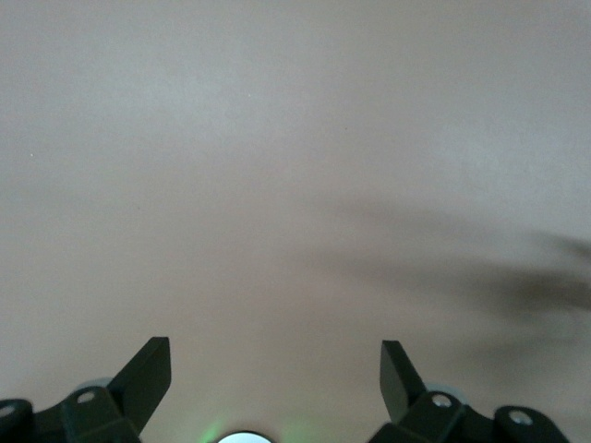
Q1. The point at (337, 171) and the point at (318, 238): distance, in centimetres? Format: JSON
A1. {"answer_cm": 12.1}

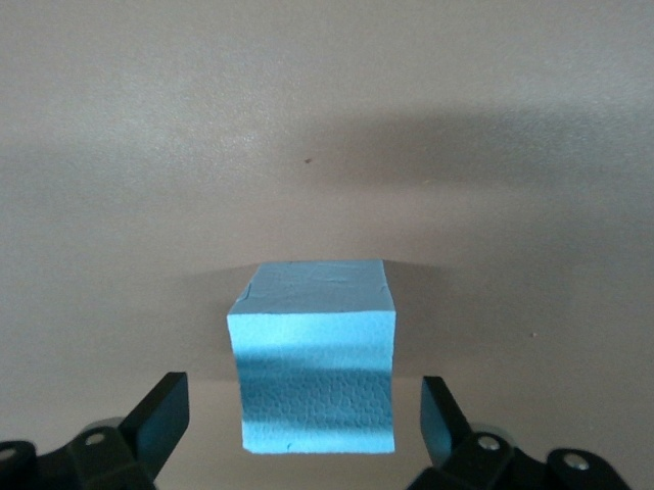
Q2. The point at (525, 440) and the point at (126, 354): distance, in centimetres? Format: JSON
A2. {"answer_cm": 21.5}

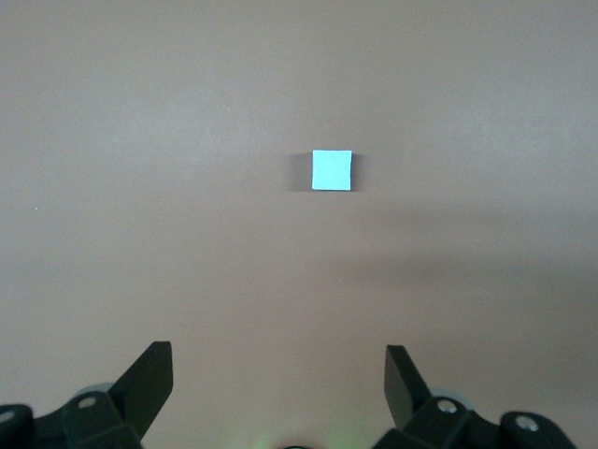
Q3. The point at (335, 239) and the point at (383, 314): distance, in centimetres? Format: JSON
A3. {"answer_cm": 16.1}

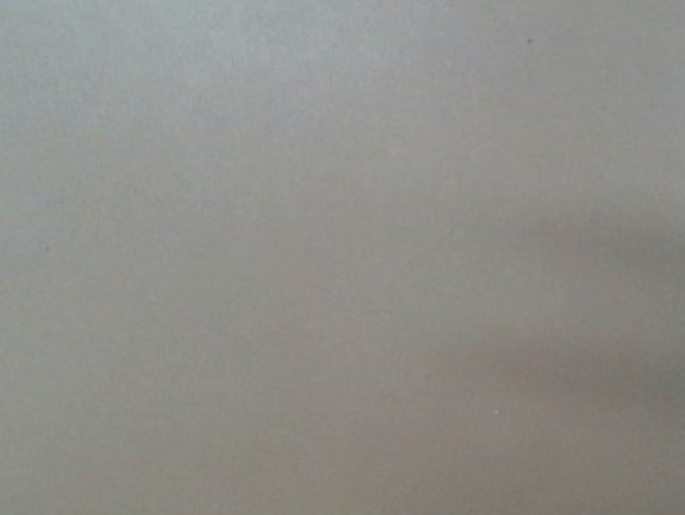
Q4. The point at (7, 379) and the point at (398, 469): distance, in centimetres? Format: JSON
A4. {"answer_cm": 30.6}

